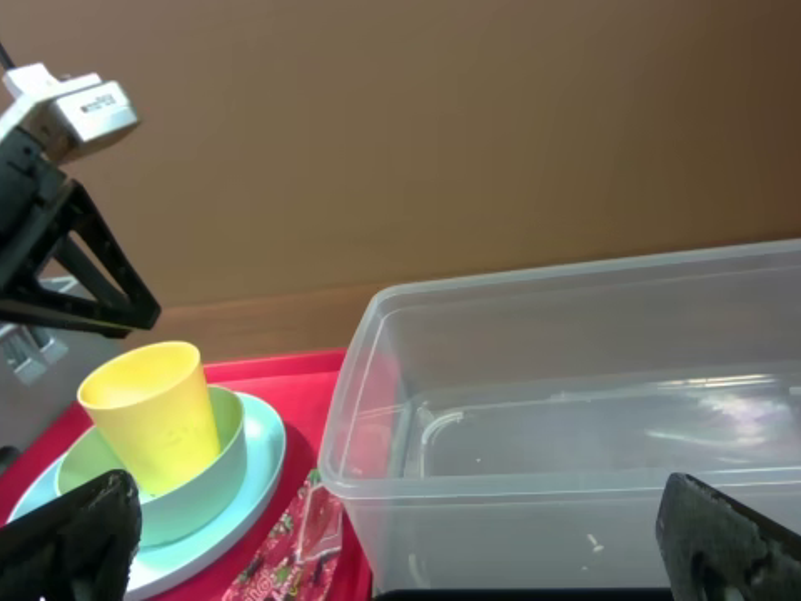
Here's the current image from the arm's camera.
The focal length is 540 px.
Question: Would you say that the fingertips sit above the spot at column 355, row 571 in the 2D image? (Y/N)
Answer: Y

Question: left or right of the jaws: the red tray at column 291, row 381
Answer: left

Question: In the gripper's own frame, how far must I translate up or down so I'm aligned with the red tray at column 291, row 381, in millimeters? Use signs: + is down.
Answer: 189

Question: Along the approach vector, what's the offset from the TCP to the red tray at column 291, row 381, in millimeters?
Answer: 325

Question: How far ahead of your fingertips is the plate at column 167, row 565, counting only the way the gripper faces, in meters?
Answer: 0.135

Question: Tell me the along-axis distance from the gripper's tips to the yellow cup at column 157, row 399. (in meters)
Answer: 0.188

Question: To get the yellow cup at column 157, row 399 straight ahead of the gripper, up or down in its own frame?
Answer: down

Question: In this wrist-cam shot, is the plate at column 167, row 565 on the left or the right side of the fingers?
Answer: left

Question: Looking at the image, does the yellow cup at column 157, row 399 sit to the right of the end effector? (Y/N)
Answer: N

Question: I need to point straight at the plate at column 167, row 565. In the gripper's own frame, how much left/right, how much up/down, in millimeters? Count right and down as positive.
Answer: [-128, 185]

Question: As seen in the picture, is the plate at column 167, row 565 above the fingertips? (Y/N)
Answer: N

